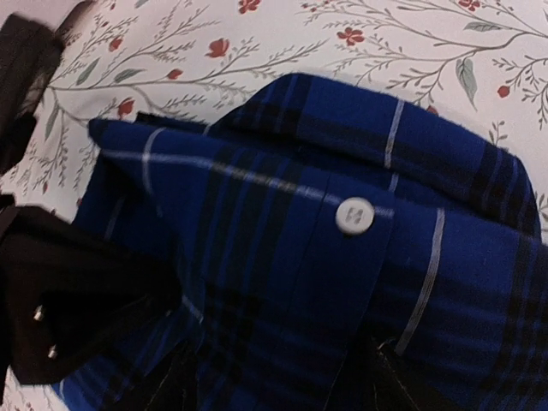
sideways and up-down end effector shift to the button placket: Right: 2.5 cm and up: 4.4 cm.
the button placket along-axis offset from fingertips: 2.0 cm.
